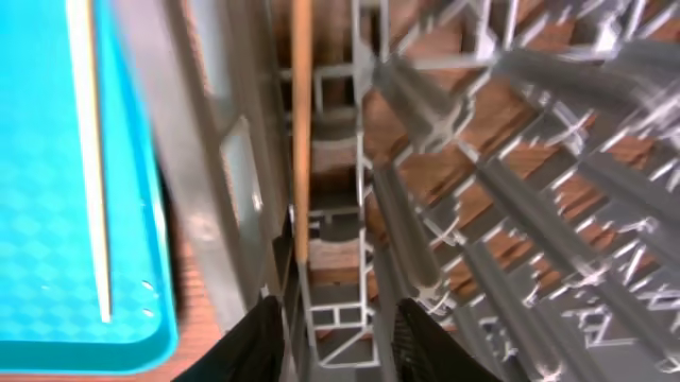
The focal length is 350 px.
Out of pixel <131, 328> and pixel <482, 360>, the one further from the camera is pixel <131, 328>.
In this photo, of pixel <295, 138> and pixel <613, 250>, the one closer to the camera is pixel <295, 138>.
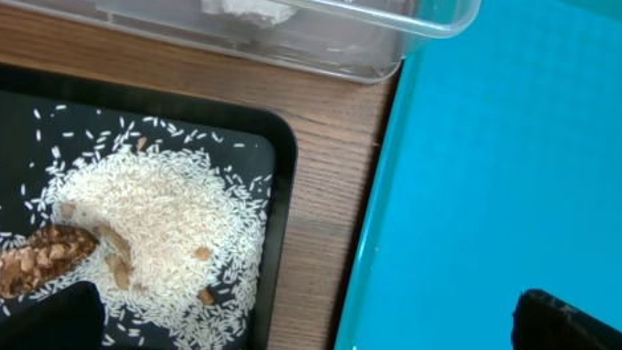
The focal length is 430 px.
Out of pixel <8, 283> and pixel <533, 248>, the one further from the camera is pixel <533, 248>.
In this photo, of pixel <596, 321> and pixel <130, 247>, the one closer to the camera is pixel <596, 321>.
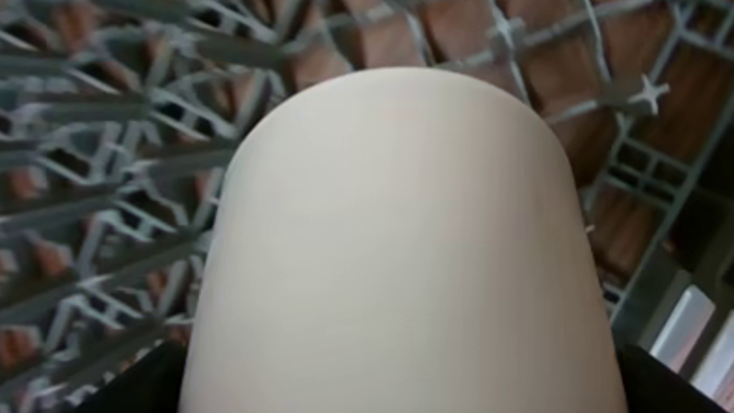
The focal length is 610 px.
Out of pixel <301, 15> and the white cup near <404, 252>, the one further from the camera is pixel <301, 15>.
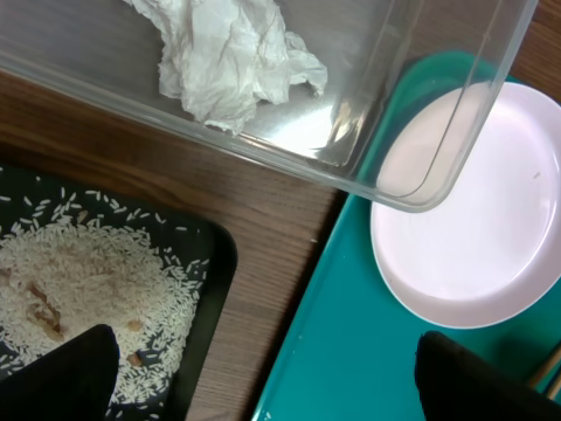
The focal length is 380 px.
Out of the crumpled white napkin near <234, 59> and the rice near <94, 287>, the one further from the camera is the rice.
